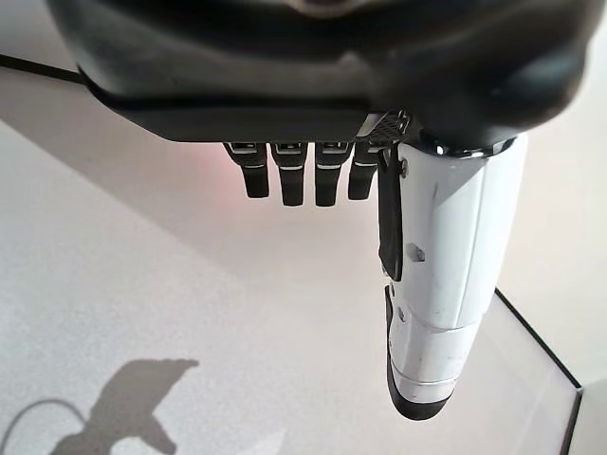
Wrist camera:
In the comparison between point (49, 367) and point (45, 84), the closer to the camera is point (49, 367).
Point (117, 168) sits 738 mm from the camera.
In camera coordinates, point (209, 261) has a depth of 727 mm.
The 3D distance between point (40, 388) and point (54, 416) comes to 48 mm.
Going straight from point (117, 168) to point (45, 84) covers 288 mm.
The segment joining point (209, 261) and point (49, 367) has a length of 327 mm.
